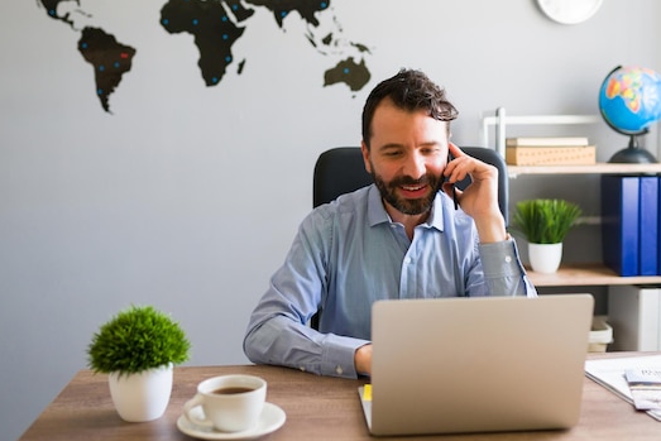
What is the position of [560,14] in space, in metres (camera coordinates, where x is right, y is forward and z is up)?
(0.79, 2.69, 0.70)

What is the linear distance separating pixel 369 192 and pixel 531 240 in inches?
41.8

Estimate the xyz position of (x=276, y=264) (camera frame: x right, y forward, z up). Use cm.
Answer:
(-19, 277, -16)

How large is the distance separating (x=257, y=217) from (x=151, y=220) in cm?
36

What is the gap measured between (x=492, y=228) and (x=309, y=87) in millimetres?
1267

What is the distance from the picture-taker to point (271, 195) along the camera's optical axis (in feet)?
8.93

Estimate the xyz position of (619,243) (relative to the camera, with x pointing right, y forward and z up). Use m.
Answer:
(0.92, 2.50, -0.07)

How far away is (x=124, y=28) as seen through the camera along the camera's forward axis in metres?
2.63

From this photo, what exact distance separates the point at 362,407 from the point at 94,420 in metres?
0.39

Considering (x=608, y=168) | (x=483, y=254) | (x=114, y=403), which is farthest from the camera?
(x=608, y=168)

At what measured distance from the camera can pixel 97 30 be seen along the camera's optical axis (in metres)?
2.63

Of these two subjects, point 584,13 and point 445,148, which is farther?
point 584,13

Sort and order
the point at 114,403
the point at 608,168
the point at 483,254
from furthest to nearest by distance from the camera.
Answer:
the point at 608,168 > the point at 483,254 > the point at 114,403

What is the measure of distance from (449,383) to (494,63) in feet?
6.15

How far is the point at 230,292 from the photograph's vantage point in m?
2.77

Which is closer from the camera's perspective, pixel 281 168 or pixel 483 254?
pixel 483 254

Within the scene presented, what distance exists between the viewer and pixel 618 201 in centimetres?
252

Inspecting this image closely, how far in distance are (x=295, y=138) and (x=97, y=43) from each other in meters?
0.72

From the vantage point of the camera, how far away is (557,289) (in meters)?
2.75

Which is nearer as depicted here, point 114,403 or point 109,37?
point 114,403

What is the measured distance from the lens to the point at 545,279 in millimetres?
2506

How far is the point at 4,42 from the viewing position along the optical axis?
103 inches

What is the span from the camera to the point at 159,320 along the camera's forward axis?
1139mm
